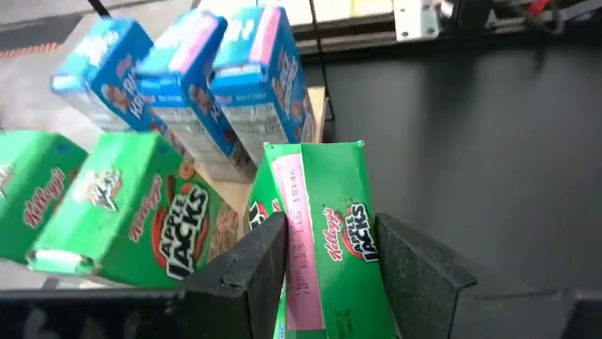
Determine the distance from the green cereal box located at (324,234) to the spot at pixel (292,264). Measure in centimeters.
1.3 centimeters
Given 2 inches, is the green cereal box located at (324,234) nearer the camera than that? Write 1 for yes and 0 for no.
0
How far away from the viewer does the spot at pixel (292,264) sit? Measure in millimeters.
92 millimeters
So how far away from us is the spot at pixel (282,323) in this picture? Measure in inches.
3.6 inches
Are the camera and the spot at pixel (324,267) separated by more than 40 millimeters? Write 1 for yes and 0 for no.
1
